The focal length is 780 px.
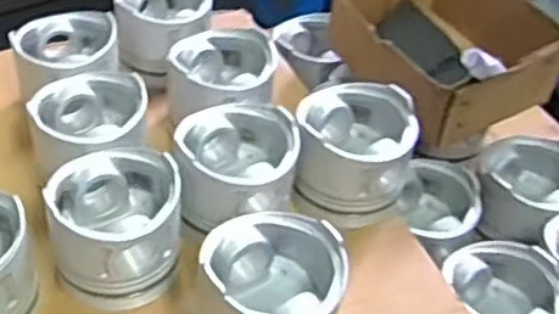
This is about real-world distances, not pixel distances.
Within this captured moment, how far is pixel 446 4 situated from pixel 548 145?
0.660ft

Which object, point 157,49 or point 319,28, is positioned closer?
point 157,49

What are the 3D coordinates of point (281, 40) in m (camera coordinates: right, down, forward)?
(0.002, -0.142, 0.958)

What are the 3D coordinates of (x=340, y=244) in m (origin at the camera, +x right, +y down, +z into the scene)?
(0.042, 0.062, 0.571)

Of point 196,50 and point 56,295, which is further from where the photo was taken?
point 196,50

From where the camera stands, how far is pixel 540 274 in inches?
28.36

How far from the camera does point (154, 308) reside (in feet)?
2.011

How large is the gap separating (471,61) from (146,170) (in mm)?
309

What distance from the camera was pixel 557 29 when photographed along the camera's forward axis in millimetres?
807

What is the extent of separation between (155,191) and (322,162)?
14.3 centimetres

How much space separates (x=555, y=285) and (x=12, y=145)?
51.0cm

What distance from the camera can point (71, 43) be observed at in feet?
2.613

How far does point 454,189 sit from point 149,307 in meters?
0.342

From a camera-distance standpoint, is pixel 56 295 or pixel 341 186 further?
pixel 341 186

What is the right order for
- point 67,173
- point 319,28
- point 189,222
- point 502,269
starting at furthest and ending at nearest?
point 319,28 → point 502,269 → point 189,222 → point 67,173

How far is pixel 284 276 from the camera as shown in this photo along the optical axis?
24.34 inches

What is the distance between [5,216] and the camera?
585 mm

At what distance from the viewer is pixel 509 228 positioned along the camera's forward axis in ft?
2.588

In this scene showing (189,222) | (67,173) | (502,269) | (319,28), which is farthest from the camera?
(319,28)

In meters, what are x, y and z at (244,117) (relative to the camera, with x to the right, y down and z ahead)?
(-0.033, -0.036, 0.704)

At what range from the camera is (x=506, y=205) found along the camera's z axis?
30.87 inches

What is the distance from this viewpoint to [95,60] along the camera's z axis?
72.9cm
